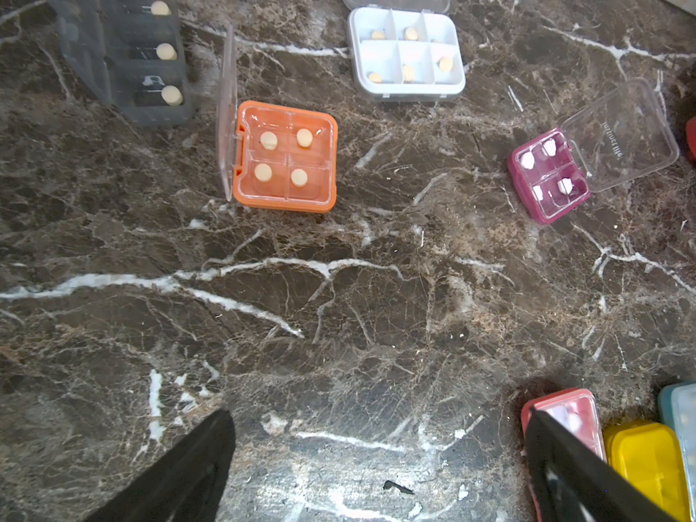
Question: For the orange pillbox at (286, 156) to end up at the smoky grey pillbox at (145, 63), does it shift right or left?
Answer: Left

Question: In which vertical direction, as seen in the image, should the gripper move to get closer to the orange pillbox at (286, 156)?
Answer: Up

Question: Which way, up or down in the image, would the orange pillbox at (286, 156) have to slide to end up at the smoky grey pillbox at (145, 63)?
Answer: Up

